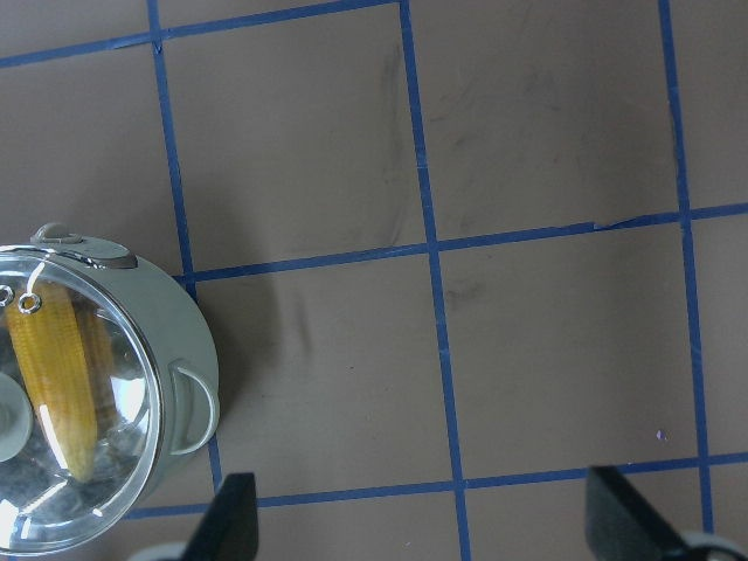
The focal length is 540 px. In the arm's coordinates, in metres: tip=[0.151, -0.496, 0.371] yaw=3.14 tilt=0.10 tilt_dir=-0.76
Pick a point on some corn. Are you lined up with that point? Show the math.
Corn: at (44, 336)
Spot straight below the gripper: (418, 330)
Gap right in the picture ~ -0.318 m
Gap up in the picture ~ 0.008 m
Picture right, in the arm's axes = (cos(yaw), sin(yaw)) = (cos(3.14), sin(3.14)) = (-1.000, 0.002)
Picture up, in the arm's axes = (-sin(yaw), cos(yaw)) = (-0.002, -1.000)
Move = gap right * picture right + gap up * picture up = -0.318 * (-1.000, 0.002) + 0.008 * (-0.002, -1.000) = (0.318, -0.009) m
New position = tip + move = (0.151, -0.496) + (0.318, -0.009) = (0.469, -0.505) m
Length of the move = sqrt(0.318**2 + (-0.009)**2) = 0.318 m
Lined up (within 0.02 m)? 0.318 >= 0.02, so no
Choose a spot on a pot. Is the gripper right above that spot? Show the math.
Pot: at (110, 365)
Spot straight below the gripper: (418, 330)
Gap right in the picture ~ -0.271 m
Gap up in the picture ~ -0.019 m
Picture right, in the arm's axes = (cos(yaw), sin(yaw)) = (cos(3.14), sin(3.14)) = (-1.000, 0.002)
Picture up, in the arm's axes = (-sin(yaw), cos(yaw)) = (-0.002, -1.000)
Move = gap right * picture right + gap up * picture up = -0.271 * (-1.000, 0.002) + (-0.019) * (-0.002, -1.000) = (0.271, 0.018) m
New position = tip + move = (0.151, -0.496) + (0.271, 0.018) = (0.422, -0.478) m
Length of the move = sqrt(0.271**2 + 0.018**2) = 0.272 m
Lined up (within 0.02 m)? 0.272 >= 0.02, so no
